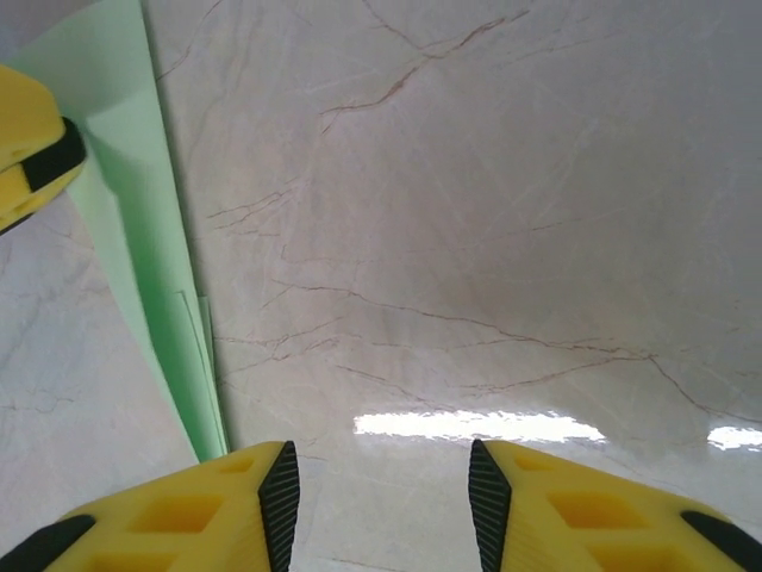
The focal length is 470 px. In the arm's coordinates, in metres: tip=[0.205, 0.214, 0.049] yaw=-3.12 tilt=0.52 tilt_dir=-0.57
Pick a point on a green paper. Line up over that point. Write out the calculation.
Green paper: pixel (91, 60)
Going straight down, the gripper lands at: (446, 389)
Error right in the image ≈ -0.131 m
Error up in the image ≈ 0.104 m
Image right, in the arm's axes = (cos(yaw), sin(yaw)) = (cos(-3.12), sin(-3.12)) = (-1.000, -0.022)
Image up, in the arm's axes = (-sin(yaw), cos(yaw)) = (0.022, -1.000)
Move = error right × image right + error up × image up = -0.131 × (-1.000, -0.022) + 0.104 × (0.022, -1.000) = (0.133, -0.101) m
Goal = tip + move = (0.205, 0.214) + (0.133, -0.101) = (0.338, 0.113) m
Length of the move = √(0.133² + (-0.101)²) = 0.167 m
Lined up to begin with (within 0.02 m)? 0.167 ≥ 0.02, so no
